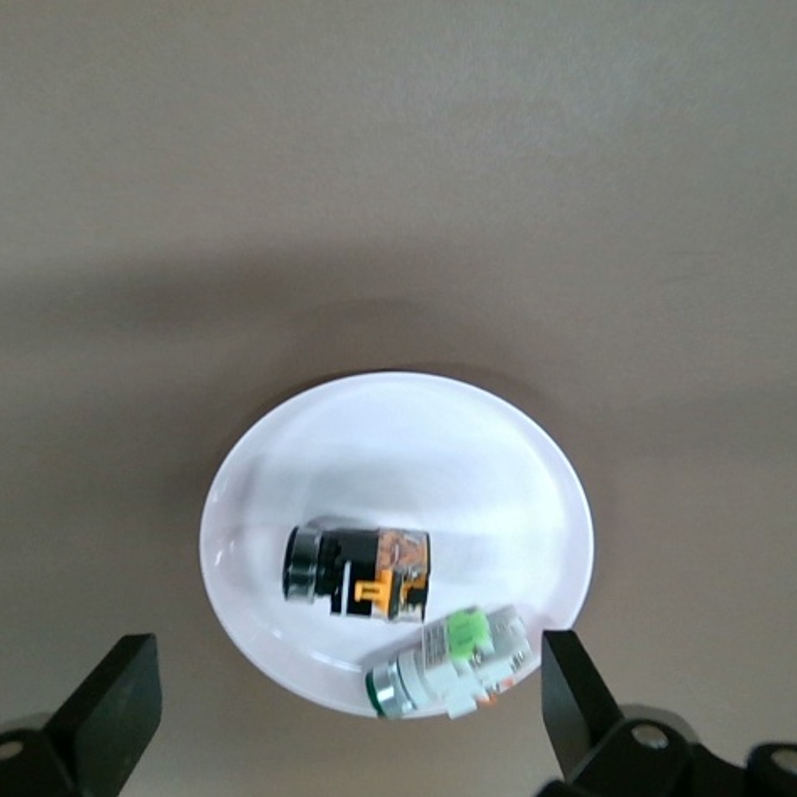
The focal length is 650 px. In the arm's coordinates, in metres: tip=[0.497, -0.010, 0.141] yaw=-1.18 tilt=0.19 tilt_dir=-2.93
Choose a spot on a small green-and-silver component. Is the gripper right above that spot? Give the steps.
Small green-and-silver component: at (451, 663)
Spot straight below the gripper: (375, 439)
Gap right in the picture ≈ 0.034 m
Gap up in the picture ≈ -0.103 m
Picture right, in the arm's axes = (cos(yaw), sin(yaw)) = (cos(-1.18), sin(-1.18)) = (0.381, -0.925)
Picture up, in the arm's axes = (-sin(yaw), cos(yaw)) = (0.925, 0.381)
Move = gap right × picture right + gap up × picture up = 0.034 × (0.381, -0.925) + (-0.103) × (0.925, 0.381) = (-0.082, -0.071) m
Goal = tip + move = (0.497, -0.010) + (-0.082, -0.071) = (0.415, -0.081) m
Length of the move = √((-0.082)² + (-0.071)²) = 0.108 m
Lined up (within 0.02 m)? 0.108 ≥ 0.02, so no
